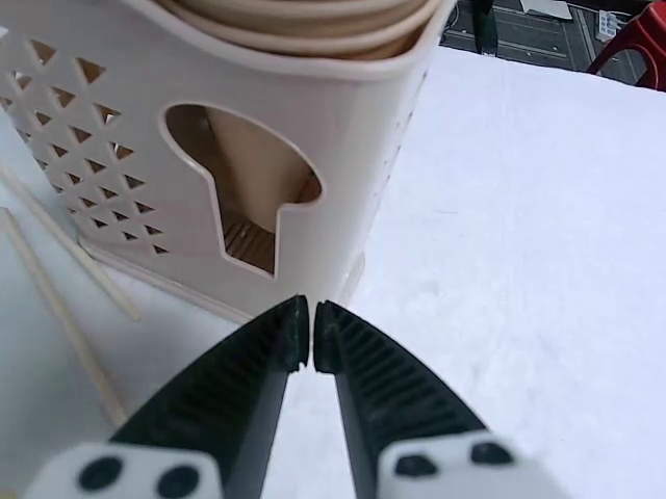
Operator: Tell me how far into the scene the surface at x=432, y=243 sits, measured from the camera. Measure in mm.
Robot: Roughly 267 mm.
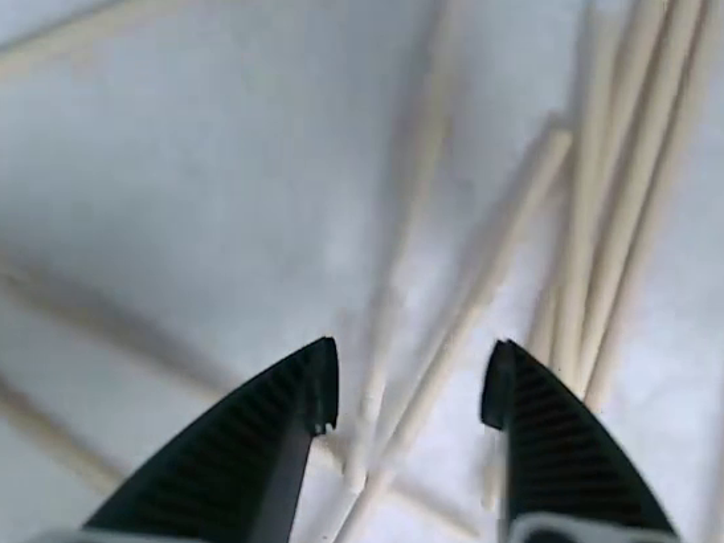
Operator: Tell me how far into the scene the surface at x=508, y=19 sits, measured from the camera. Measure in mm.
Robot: Roughly 136 mm.
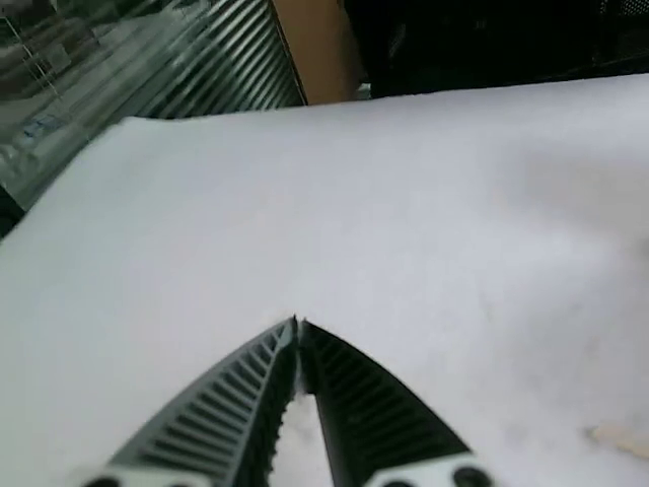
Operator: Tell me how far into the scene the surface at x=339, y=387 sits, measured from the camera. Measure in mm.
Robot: Roughly 105 mm.
